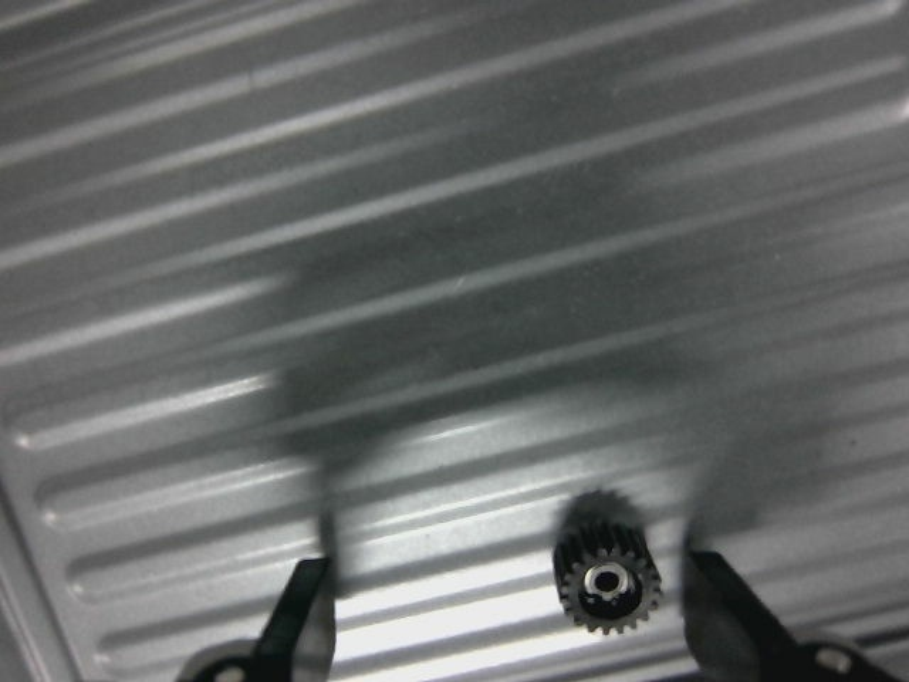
Across and up/down, how far is the ribbed metal tray seen at (428, 215) from where the TCP is pointing? (Unit: millimeters) Tell me briefly. Answer: Approximately 18 millimeters left and 86 millimeters up.
Is the gripper currently to the right of the tray gear seen at (608, 580), so that it must move left? (Y/N) Answer: N
how far away is the ribbed metal tray seen at (428, 215) from the camera in this shot
(Unit: millimeters) Answer in a sentence. Answer: I'd say 137 millimeters.
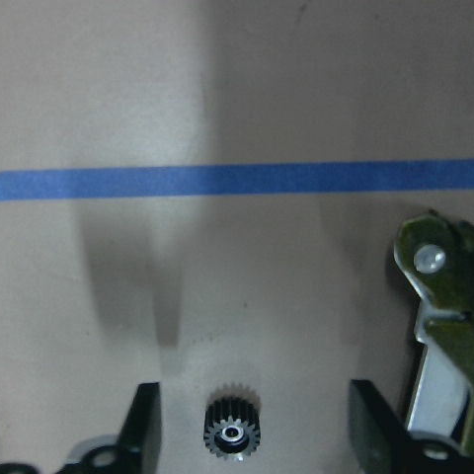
Across and up/down, how far is the curved olive-grey brake shoe seen at (468, 337) from where the TCP is pointing? (Unit: millimeters) Tell me briefly. Answer: Approximately 68 millimeters right and 27 millimeters up.
how far away is the curved olive-grey brake shoe seen at (468, 337) from the camera in this shot
(Unit: millimeters) Answer in a sentence. Answer: I'd say 147 millimeters.
